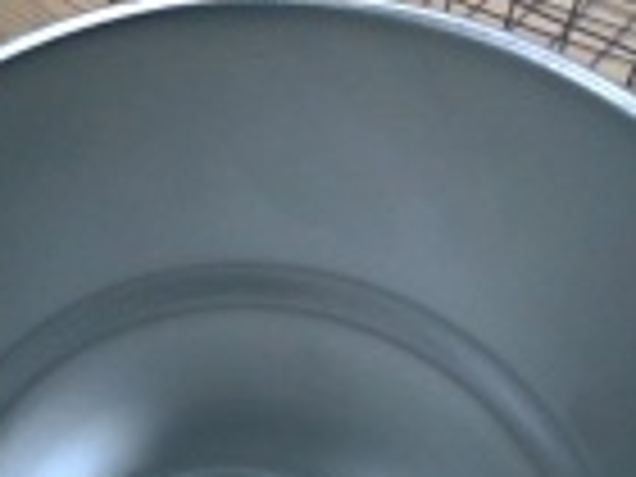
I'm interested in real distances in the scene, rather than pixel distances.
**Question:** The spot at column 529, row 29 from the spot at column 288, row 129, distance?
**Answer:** Estimated: 22.0 centimeters.

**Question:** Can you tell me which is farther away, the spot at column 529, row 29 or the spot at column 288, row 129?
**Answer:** The spot at column 529, row 29 is more distant.

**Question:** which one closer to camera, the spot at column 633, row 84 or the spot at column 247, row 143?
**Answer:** Looks like the spot at column 247, row 143.

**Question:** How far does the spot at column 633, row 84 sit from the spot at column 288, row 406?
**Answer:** Estimated: 20.4 centimeters.

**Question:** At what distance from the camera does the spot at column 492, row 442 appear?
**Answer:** Approximately 10.3 centimeters.

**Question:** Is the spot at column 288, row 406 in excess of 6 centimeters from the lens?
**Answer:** Yes.

